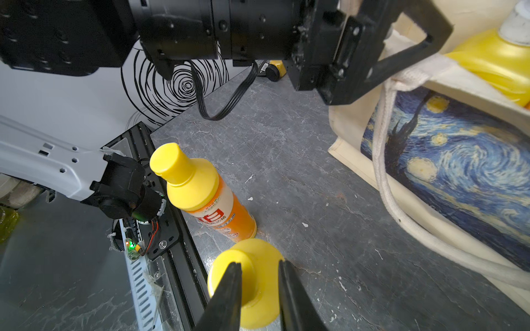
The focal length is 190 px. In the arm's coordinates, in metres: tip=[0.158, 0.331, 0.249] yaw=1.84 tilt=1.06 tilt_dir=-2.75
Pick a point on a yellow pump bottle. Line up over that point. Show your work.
Yellow pump bottle: pixel (199, 193)
Where the gripper would land: (294, 287)
Offset right in the image ≈ -0.069 m
Offset up in the image ≈ 0.066 m
Image right, in the arm's axes = (cos(yaw), sin(yaw)) = (cos(1.84), sin(1.84)) = (-0.266, 0.964)
Image up, in the arm's axes = (-sin(yaw), cos(yaw)) = (-0.964, -0.266)
Move = offset right × image right + offset up × image up = -0.069 × (-0.266, 0.964) + 0.066 × (-0.964, -0.266) = (-0.045, -0.084) m
New position = tip + move = (0.158, 0.331) + (-0.045, -0.084) = (0.113, 0.247) m
Distance to move = √((-0.045)² + (-0.084)²) = 0.095 m
Lined up to begin with (within 0.02 m)? 0.095 ≥ 0.02, so no
